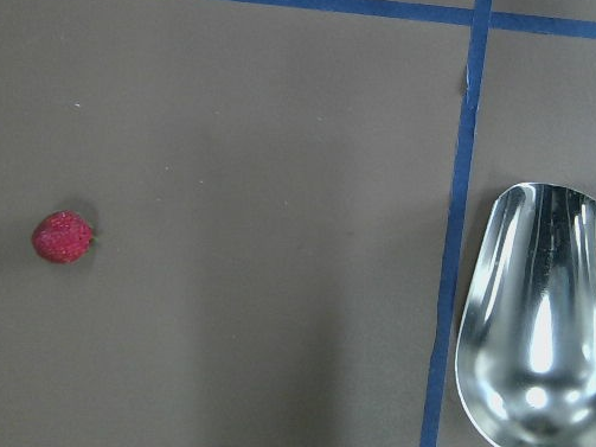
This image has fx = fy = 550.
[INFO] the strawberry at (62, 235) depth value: 31.8 cm
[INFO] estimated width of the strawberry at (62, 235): 3.0 cm
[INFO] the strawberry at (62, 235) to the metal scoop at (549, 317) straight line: 28.4 cm
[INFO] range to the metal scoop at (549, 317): 31.1 cm
